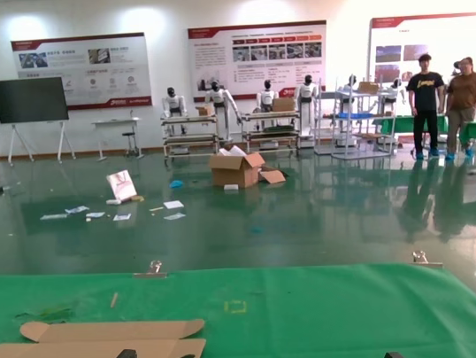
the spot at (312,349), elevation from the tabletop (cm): 0.0
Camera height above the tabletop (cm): 33.6
